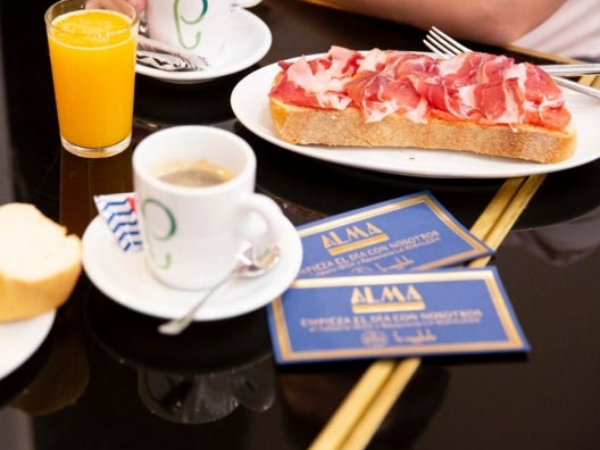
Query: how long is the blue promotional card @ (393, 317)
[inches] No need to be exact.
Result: 6
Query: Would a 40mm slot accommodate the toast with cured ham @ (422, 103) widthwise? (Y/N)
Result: N
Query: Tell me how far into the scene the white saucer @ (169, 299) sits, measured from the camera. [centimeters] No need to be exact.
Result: 80
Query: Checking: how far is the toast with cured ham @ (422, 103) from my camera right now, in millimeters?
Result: 949
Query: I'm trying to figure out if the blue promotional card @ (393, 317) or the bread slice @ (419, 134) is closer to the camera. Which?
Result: blue promotional card
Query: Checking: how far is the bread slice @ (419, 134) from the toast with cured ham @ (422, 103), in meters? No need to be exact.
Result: 0.02
